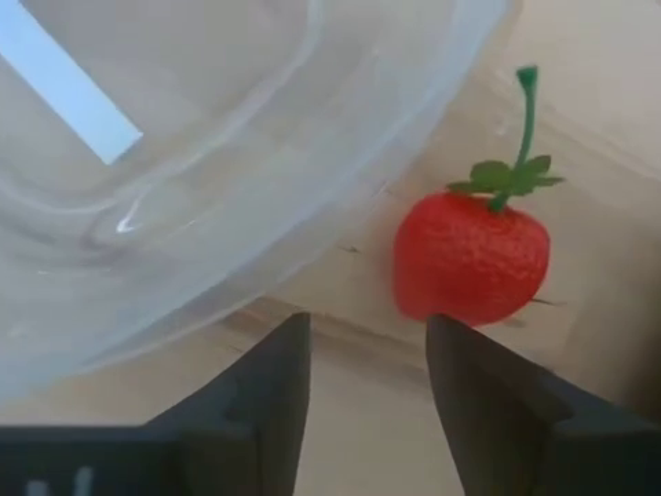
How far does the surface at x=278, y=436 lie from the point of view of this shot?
Approx. 6.8 cm.

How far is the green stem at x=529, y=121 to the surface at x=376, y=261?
Approx. 6.4 cm.

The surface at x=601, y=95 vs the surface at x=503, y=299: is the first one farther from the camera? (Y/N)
Y.

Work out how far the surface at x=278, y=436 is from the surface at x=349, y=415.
Approx. 7.7 cm.

